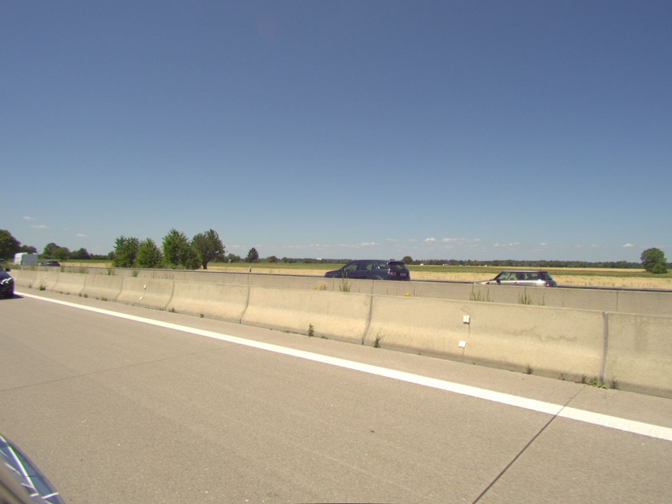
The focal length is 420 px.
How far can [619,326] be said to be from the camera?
4751mm

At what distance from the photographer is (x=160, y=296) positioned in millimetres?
12260

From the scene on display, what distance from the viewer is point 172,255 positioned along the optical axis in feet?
193

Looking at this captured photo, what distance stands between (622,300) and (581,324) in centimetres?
227

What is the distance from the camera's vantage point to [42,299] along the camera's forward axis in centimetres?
1586

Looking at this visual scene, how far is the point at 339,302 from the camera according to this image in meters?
7.66

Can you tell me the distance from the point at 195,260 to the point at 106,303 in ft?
157

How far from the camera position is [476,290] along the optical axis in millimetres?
8264

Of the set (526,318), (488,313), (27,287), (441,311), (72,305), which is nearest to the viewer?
(526,318)

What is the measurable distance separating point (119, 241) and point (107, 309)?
66.7 meters

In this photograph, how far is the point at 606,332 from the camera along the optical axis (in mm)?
4844

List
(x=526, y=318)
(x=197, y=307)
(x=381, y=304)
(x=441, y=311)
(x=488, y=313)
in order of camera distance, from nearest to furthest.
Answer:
(x=526, y=318), (x=488, y=313), (x=441, y=311), (x=381, y=304), (x=197, y=307)

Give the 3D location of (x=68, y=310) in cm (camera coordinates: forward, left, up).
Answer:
(1230, 768, -164)

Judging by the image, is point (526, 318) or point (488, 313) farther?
point (488, 313)

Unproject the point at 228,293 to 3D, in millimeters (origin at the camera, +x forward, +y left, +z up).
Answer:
(10016, 2536, -962)

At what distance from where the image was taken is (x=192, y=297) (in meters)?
11.0

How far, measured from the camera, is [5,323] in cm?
990

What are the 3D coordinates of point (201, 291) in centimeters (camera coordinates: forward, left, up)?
(1082, 342, -99)

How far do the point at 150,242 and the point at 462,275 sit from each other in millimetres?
59686

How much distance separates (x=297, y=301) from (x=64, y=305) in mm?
9539

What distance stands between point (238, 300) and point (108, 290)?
768cm

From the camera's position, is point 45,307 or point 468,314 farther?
point 45,307

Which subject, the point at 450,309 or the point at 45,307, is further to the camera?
the point at 45,307
